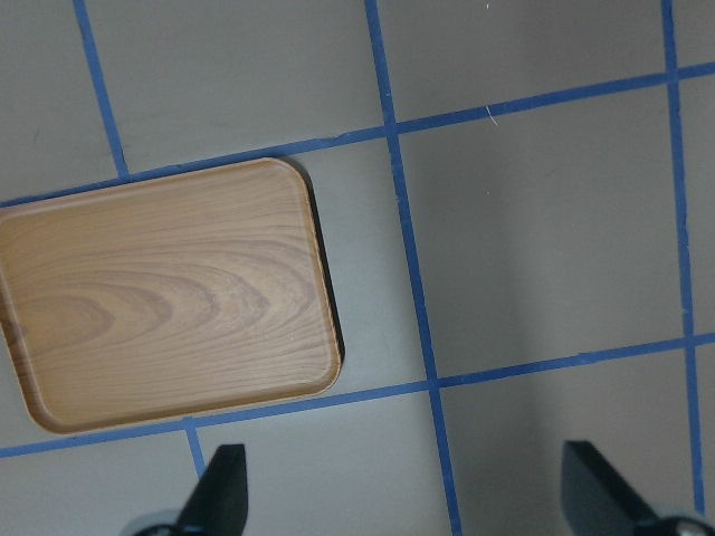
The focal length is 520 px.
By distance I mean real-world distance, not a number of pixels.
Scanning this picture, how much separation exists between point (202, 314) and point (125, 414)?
0.13m

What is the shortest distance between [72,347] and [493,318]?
401mm

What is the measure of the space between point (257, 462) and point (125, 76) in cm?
38.1

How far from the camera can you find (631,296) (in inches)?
18.72

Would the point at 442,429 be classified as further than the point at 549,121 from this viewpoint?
Yes

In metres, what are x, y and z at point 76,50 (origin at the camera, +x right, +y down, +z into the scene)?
(-0.247, -0.187, 0.445)

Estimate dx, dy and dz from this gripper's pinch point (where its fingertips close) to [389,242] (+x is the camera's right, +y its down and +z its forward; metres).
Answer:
(0.013, -0.081, 0.310)

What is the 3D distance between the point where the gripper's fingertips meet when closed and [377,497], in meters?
0.40

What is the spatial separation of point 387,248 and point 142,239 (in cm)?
22.4

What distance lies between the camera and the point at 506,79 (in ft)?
1.45

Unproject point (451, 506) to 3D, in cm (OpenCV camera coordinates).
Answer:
(9.0, 24.2, 52.1)

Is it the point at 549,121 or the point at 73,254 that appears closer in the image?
the point at 549,121

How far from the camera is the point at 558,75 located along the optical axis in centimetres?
44.0

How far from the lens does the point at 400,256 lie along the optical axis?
47.3 centimetres

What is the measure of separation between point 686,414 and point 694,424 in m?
0.01

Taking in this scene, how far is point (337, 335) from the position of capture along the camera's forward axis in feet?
1.58

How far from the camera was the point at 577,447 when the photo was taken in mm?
140

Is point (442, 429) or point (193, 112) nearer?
point (193, 112)

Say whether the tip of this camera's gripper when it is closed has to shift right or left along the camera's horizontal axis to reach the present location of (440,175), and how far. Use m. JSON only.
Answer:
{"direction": "right", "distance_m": 0.058}

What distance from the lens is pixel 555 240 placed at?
46.7 cm

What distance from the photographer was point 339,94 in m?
0.45

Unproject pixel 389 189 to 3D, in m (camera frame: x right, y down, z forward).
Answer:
(0.024, -0.070, 0.461)

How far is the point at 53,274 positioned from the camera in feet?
1.58

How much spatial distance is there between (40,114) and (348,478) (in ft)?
1.46

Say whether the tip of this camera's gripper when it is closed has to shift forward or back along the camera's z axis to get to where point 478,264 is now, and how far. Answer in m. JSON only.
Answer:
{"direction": "forward", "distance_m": 0.313}

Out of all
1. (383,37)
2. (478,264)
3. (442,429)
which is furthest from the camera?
(442,429)

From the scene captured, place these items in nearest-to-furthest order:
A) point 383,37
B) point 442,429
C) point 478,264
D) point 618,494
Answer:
point 618,494, point 383,37, point 478,264, point 442,429
